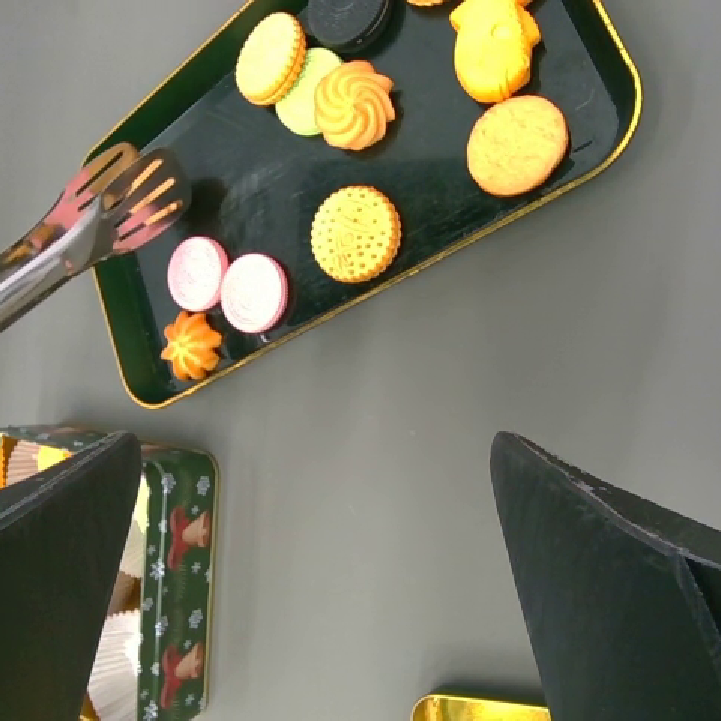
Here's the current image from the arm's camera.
If some code reports x(the round orange cookie at (x=517, y=146)) < x(the orange swirl at (x=353, y=105)) for this photo, which way across the image, left or right, does its x-axis run?
=> Left.
Suppose each object is pasted where the other one was. Is the orange swirl at (x=353, y=105) now to the left or right of the orange patterned cookie at (x=194, y=341)?
=> Left.
After turning the image 90 degrees counterclockwise, is the round orange cookie at (x=517, y=146) above or below the orange patterned cookie at (x=194, y=341)?
=> Above.
